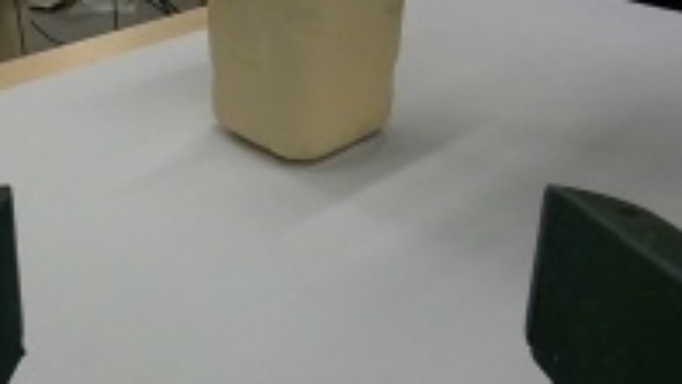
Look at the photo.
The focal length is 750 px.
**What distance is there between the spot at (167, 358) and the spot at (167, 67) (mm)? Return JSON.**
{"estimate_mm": 283}

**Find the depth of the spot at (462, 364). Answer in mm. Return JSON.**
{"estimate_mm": 282}

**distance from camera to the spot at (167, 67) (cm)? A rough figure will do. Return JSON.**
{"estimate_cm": 50}

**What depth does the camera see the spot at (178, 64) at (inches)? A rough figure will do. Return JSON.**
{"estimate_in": 20}

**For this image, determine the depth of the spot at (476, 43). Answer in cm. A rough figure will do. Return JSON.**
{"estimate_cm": 58}

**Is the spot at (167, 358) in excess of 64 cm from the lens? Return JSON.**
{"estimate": false}

